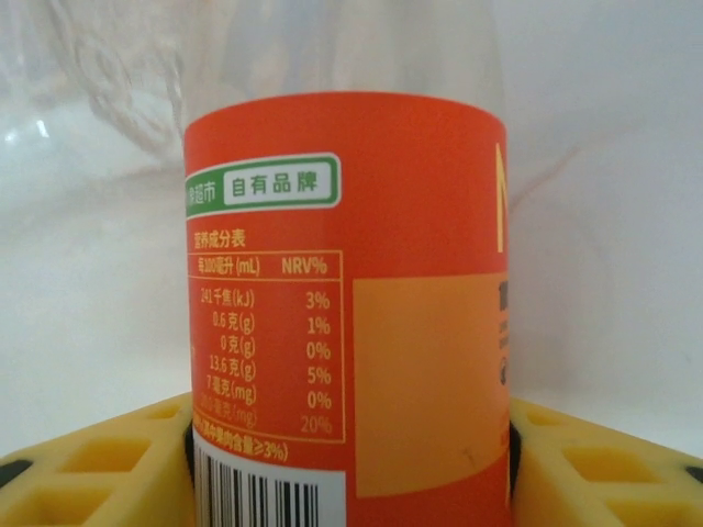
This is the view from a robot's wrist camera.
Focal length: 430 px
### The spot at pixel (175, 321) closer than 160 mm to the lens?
yes

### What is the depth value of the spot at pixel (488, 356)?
around 64 mm

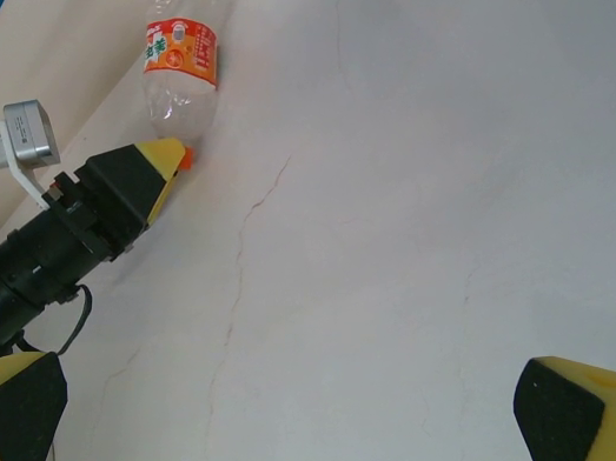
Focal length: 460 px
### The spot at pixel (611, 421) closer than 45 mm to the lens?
no

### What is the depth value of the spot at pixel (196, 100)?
around 371 mm

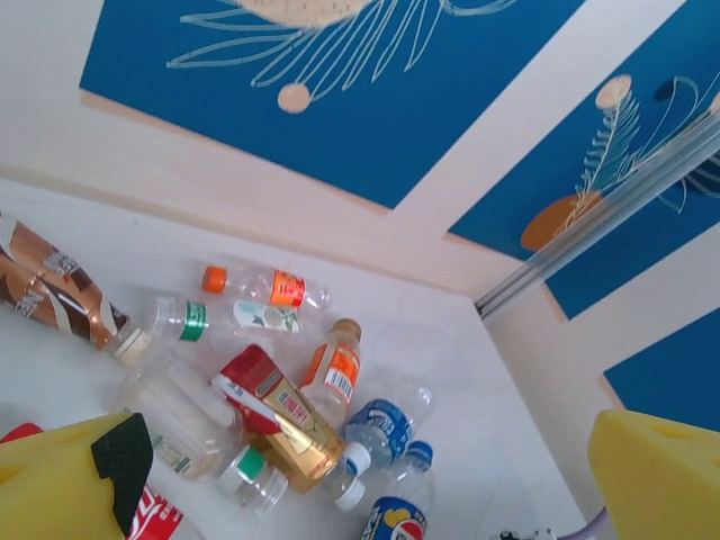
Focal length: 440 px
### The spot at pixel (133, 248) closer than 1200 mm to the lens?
yes

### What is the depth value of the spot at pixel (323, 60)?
around 462 mm

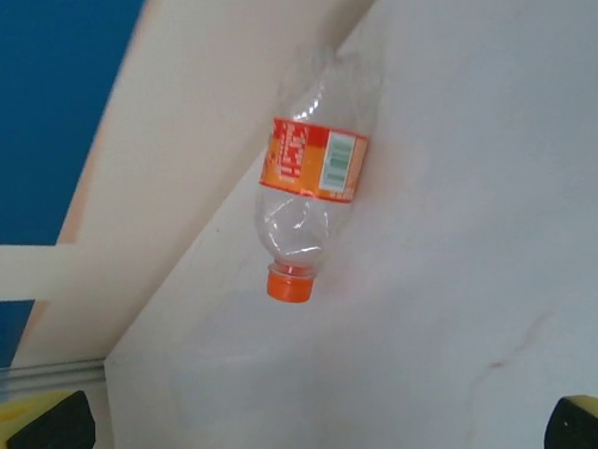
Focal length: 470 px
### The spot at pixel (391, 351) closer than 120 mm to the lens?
no

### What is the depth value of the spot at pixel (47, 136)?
around 332 mm

